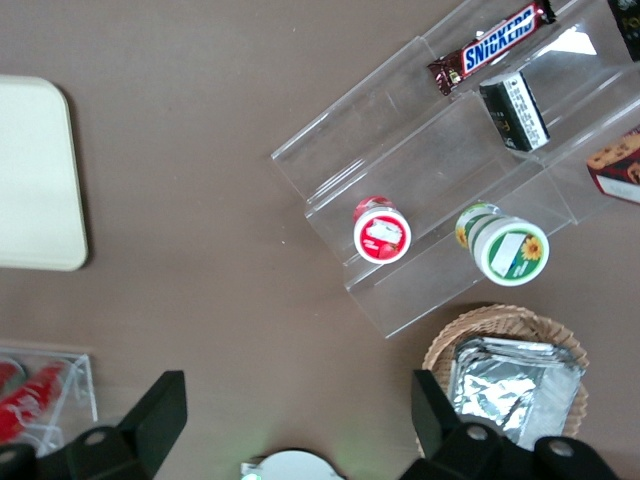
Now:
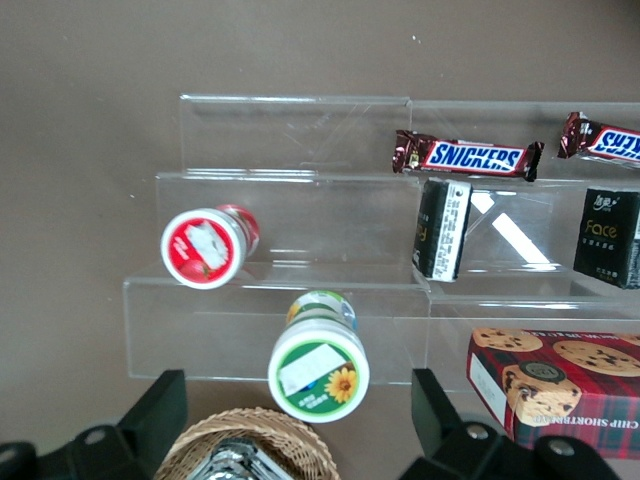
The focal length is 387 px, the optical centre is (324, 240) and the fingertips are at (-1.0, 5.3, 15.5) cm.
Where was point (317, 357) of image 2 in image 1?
[507, 244]
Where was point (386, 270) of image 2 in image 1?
[492, 166]
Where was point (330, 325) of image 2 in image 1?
[500, 222]
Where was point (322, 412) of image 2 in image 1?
[530, 271]
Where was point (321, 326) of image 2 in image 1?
[495, 226]
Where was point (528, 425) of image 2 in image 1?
out of view
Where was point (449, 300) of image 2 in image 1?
[555, 154]
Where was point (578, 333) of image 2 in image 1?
out of view
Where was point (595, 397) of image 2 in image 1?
out of view
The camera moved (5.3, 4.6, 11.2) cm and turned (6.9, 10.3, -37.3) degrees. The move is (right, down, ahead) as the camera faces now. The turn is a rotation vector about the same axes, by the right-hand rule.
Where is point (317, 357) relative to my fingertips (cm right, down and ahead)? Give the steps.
Same point in image 1: (507, 244)
Lens distortion: small
Without the rotation = (507, 244) rotated by (-6.9, -10.3, 37.3) degrees = (384, 372)
Parallax in x = 384 - 317 = 67 px
Pixels from centre = 384 - 324 = 60 px
Depth = (focal length × move right - pixels from centre × move ahead) / parallax = (387 × 5.3 - 60 × 11.2) / 67 = (2051.1 - 672) / 67 = 1379.1 / 67 = 20.6 cm
Right of the camera = (x - centre x) × depth / focal length = (317 - 324) × 20.6 / 387 = -0.4 cm
Down from the camera = (y - centre y) × depth / focal length = (357 - 240) × 20.6 / 387 = 6.2 cm
Offset = (right, down, depth) - fingertips = (-0.4, 6.2, 20.6) - (-1.0, 5.3, 15.5) = (0.6, 0.9, 5.1) cm
Is that point where the fingertips would close? no
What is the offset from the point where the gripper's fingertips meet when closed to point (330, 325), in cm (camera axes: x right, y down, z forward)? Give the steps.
Same point in image 1: (500, 222)
Lens distortion: small
Without the rotation = (500, 222) rotated by (-6.9, -10.3, 37.3) degrees = (390, 350)
Parallax in x = 390 - 330 = 60 px
Pixels from centre = 390 - 324 = 66 px
Depth = (focal length × move right - pixels from centre × move ahead) / parallax = (387 × 5.3 - 66 × 11.2) / 60 = (2051.1 - 739.2) / 60 = 1311.9 / 60 = 21.9 cm
Right of the camera = (x - centre x) × depth / focal length = (330 - 324) × 21.9 / 387 = 0.3 cm
Down from the camera = (y - centre y) × depth / focal length = (325 - 240) × 21.9 / 387 = 4.8 cm
Offset = (right, down, depth) - fingertips = (0.3, 4.8, 21.9) - (-1.0, 5.3, 15.5) = (1.3, -0.5, 6.4) cm
Is that point where the fingertips would close? no
